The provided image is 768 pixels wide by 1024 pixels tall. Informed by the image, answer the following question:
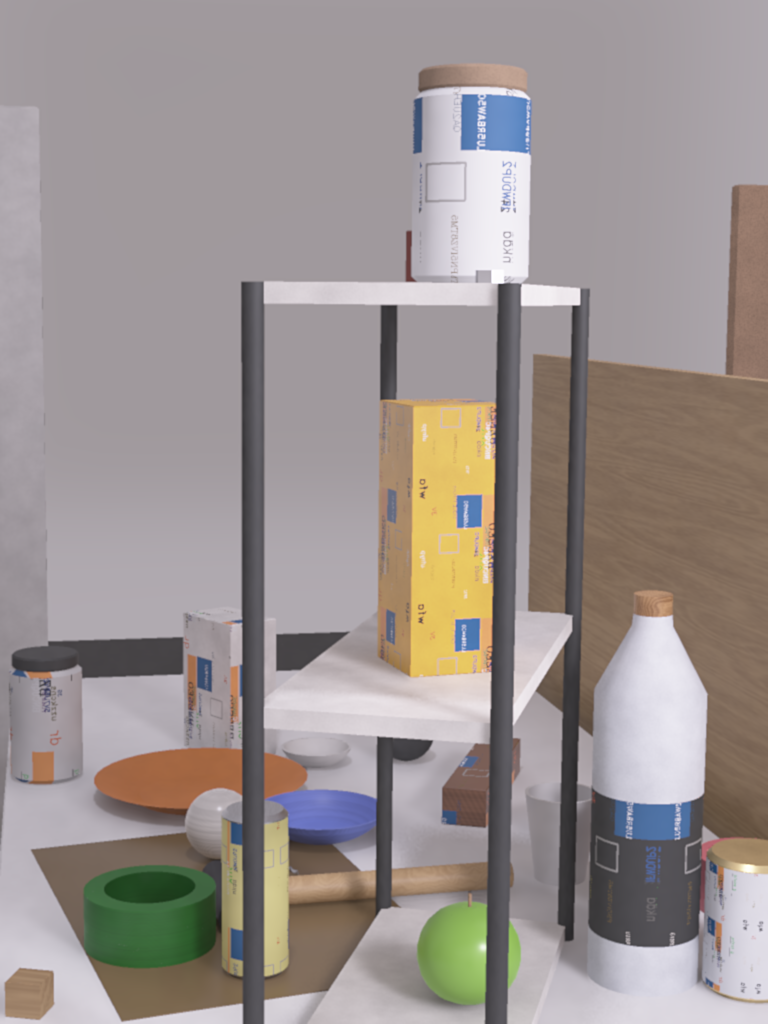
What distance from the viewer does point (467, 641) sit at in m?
1.139

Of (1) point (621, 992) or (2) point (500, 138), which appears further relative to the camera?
(1) point (621, 992)

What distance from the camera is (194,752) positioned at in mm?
1896

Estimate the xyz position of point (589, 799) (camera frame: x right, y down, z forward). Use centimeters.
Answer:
(18.9, 26.5, 152.1)

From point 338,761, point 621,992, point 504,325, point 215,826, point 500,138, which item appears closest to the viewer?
point 504,325

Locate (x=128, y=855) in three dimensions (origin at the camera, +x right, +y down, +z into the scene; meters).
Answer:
(-0.247, 0.333, 1.599)

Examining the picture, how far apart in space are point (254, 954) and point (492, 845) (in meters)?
0.175

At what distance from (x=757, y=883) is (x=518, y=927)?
0.225m

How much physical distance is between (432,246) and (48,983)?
62.3 cm

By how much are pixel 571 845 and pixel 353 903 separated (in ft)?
0.717

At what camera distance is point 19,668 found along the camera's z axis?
182.0 cm

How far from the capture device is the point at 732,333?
3553 millimetres

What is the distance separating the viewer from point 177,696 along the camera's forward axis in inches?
88.30

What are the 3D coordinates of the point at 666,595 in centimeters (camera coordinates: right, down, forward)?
(22.0, 6.5, 128.4)

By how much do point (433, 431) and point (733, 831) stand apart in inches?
32.13

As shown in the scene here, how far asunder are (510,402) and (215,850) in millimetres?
742

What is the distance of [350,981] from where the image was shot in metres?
1.276

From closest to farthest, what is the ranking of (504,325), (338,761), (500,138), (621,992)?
(504,325) → (500,138) → (621,992) → (338,761)

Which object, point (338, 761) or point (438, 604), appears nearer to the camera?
point (438, 604)

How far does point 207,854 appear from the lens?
1.574 meters

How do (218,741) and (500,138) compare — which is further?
(218,741)

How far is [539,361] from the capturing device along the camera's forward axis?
239.9 centimetres

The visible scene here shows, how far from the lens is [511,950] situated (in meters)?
1.219
